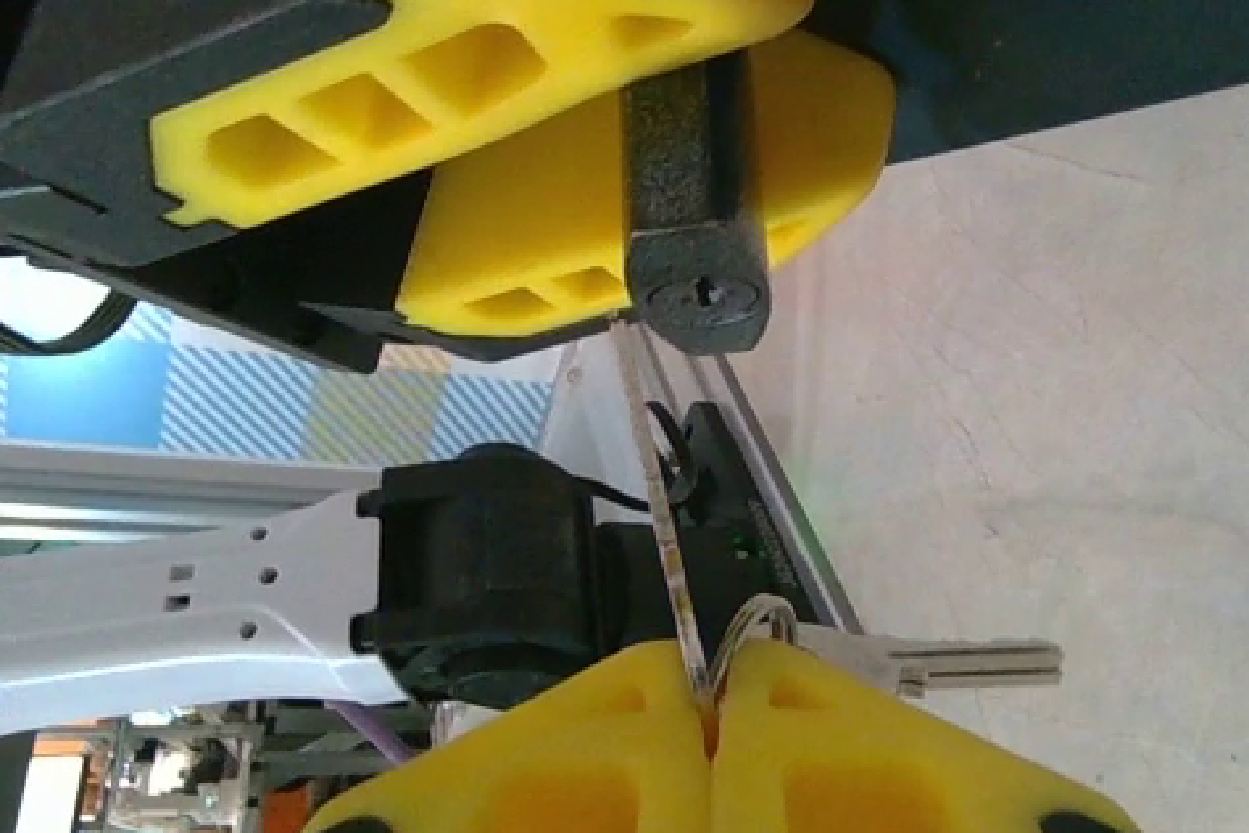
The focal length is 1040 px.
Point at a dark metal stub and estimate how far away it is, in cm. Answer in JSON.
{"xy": [694, 204], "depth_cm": 8.8}
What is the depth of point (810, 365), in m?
0.416
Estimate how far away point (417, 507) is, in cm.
36.1
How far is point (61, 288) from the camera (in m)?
0.612
